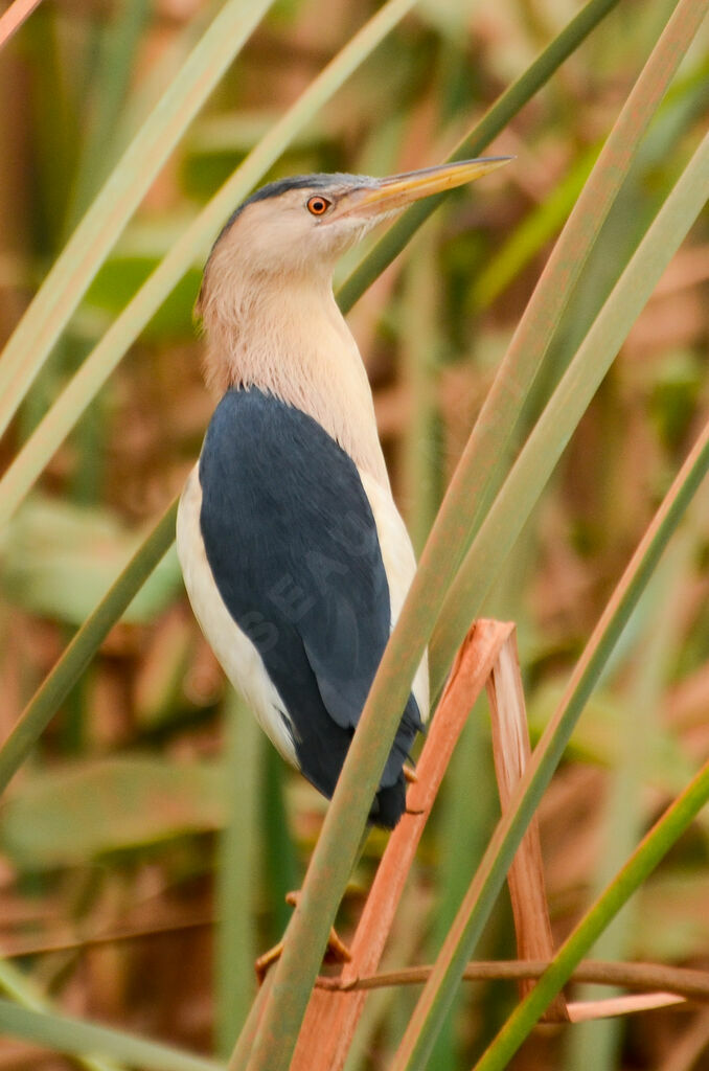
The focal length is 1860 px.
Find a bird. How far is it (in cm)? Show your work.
Location: (300, 474)
Opposite edges: (295, 179), (326, 795)
Apparent span = sqrt((326 - 295)^2 + (795 - 179)^2) = 617 px
Actual span: about 23.0 cm
Distance = focal length * actual span / apparent span = 1860 * 23.0 / 617 = 69.3 cm
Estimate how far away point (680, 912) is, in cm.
99.6
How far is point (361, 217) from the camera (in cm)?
75.2
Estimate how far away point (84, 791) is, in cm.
96.6
